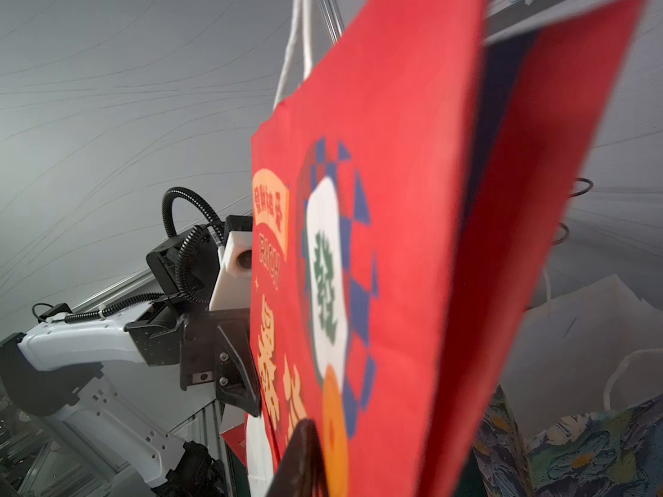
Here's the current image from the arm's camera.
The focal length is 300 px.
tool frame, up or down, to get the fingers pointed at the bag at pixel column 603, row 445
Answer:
down
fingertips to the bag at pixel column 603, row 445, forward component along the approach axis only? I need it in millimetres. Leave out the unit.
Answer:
106
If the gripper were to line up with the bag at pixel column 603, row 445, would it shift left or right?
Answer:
right
